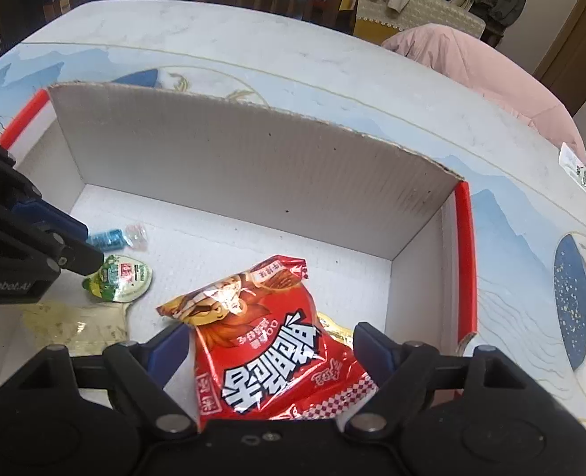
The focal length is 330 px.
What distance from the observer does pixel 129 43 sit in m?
0.370

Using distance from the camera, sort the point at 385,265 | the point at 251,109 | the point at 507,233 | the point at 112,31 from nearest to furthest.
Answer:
the point at 251,109
the point at 385,265
the point at 507,233
the point at 112,31

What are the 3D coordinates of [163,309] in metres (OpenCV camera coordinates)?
(-0.077, 0.042, 0.184)

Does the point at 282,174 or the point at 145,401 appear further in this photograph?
the point at 282,174

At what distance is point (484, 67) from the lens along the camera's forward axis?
525mm

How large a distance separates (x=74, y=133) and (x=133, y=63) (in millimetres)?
214

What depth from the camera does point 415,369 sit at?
0.079m

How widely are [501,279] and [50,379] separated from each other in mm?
341

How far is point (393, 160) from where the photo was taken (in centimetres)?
17.8

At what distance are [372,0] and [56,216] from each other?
1835 mm

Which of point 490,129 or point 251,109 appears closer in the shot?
point 251,109

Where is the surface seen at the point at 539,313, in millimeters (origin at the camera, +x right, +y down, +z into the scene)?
(255, 74, 266)

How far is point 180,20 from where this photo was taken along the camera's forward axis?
41.7 centimetres

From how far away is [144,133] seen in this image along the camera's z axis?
7.52 inches

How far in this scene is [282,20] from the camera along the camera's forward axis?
0.448 meters

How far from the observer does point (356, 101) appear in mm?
363

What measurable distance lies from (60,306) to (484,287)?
13.08 inches

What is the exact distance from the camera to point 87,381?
0.232 ft

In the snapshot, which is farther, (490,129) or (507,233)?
(490,129)

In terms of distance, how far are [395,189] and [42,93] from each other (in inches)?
9.46

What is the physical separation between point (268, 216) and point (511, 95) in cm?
59.1

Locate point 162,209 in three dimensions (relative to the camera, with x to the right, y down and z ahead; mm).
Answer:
(-102, -23, 247)

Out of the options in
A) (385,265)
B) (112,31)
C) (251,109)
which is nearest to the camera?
(251,109)
